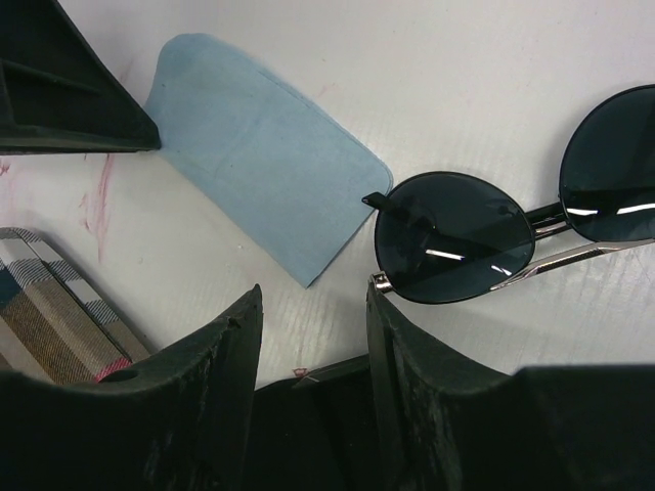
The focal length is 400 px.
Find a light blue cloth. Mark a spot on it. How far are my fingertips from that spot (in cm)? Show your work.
Where the fingertips would meet: at (313, 300), depth ≈ 14.9 cm
Light blue cloth: at (269, 158), depth ≈ 19.8 cm
Ahead = object depth - fingertip depth = 19.8 - 14.9 = 4.9 cm
Right of the fingertips ≈ -2.4 cm
Down from the fingertips ≈ -6.4 cm
Straight-line distance = √(ahead² + right² + down²) = √(4.9² + (-2.4)² + (-6.4)²) = 8.4 cm
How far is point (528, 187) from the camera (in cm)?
16.6
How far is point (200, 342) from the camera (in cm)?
9.6
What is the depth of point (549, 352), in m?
0.17
